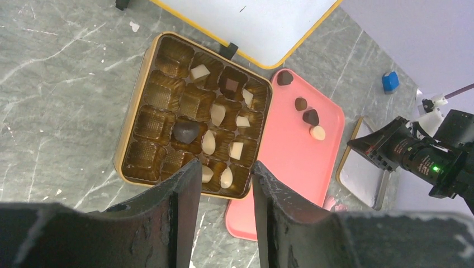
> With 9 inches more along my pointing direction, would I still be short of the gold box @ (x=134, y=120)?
No.
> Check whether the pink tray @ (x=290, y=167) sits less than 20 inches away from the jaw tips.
Yes.
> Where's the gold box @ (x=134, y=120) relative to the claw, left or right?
Left.
